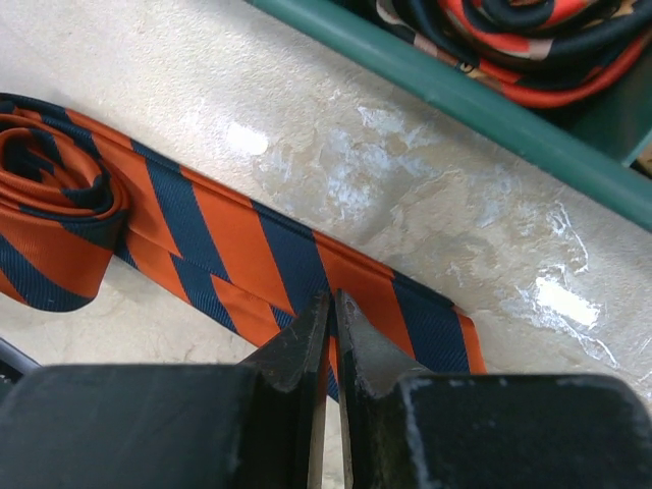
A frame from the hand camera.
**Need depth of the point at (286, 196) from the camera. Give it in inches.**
6

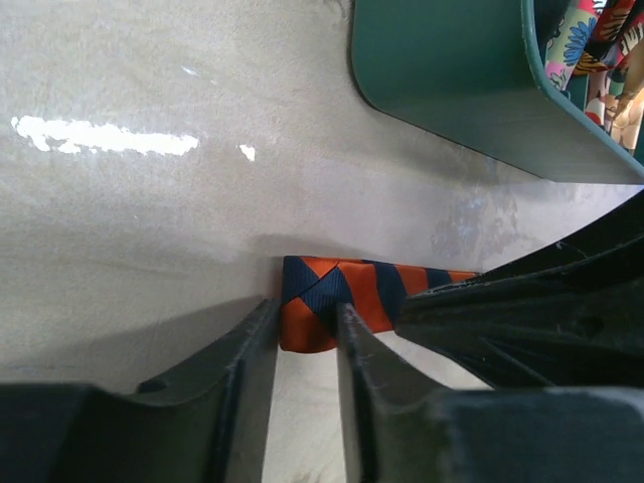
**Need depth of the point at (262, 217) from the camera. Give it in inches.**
6

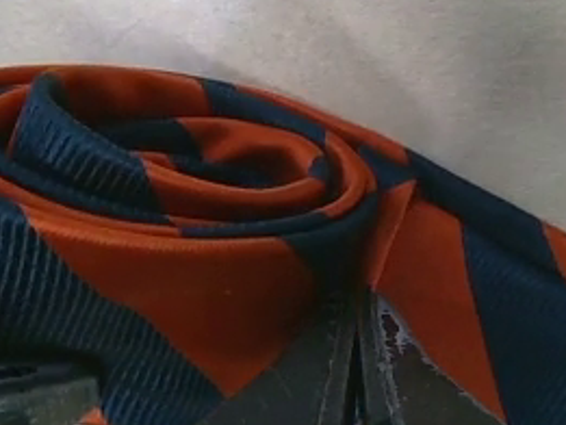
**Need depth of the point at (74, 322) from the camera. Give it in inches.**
5

